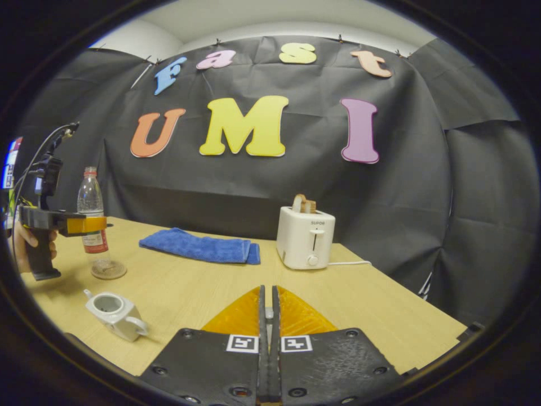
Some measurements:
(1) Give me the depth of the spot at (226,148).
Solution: Around 69.5cm.
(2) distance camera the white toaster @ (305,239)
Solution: Around 44.7cm.
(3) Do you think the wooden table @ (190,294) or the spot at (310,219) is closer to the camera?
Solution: The wooden table @ (190,294).
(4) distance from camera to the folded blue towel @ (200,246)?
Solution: Around 52.8cm.
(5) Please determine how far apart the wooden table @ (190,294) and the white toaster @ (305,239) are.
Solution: Around 30.2cm.
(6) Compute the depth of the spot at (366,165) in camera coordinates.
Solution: Around 61.2cm.
